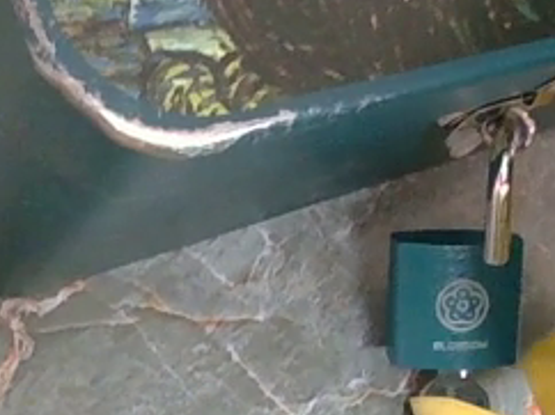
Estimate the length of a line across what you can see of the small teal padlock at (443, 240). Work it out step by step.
Actual span: about 2.4 cm
Opposite edges: (394, 237), (522, 246)
Apparent span = sqrt((522 - 394)^2 + (246 - 237)^2) = 128 px
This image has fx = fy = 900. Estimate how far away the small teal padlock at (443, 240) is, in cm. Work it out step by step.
Depth = focal length * actual span / apparent span = 900 * 2.4 / 128 = 16.9 cm
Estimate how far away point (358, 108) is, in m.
0.100
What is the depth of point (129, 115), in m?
0.085
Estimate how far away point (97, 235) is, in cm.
11.7
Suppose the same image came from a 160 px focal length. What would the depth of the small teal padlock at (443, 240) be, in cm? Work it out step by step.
Depth = focal length * actual span / apparent span = 160 * 2.4 / 128 = 3.0 cm
